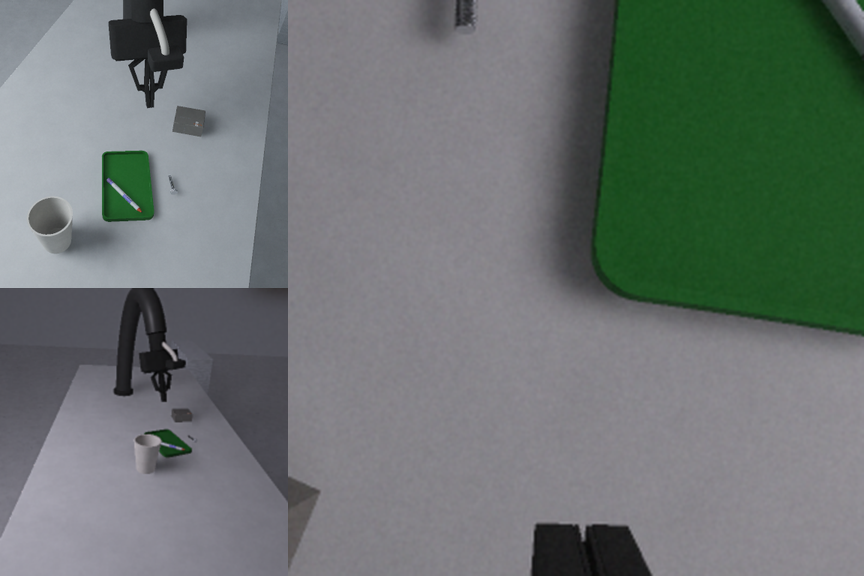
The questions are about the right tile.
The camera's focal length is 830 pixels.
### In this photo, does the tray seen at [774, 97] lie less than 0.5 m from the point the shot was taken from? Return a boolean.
True

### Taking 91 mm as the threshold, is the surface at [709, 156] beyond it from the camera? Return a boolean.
True

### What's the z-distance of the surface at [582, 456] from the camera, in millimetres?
About 214 mm

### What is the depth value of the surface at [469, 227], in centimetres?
About 21.8 cm

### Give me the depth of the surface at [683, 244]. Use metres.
About 0.220 m

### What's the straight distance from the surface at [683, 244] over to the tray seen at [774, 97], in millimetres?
About 51 mm

